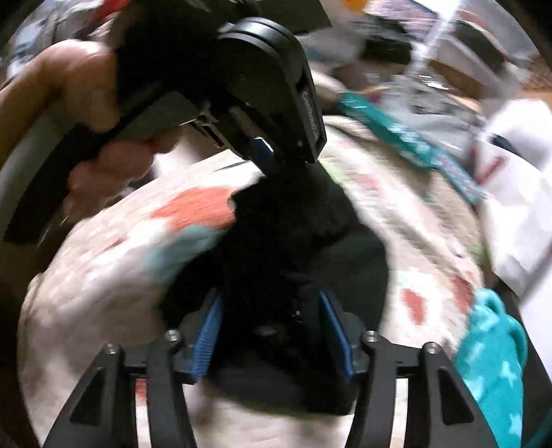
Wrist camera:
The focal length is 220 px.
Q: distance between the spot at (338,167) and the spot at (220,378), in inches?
The distance is about 14.4 in.

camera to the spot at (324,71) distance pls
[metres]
About 0.653 m from the camera.

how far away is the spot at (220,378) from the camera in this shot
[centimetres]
About 11.6 cm.

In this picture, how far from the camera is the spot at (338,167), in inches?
About 14.9 in from the camera.

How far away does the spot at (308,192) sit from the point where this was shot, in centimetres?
Close to 16.4 cm.

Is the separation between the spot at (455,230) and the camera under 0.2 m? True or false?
false

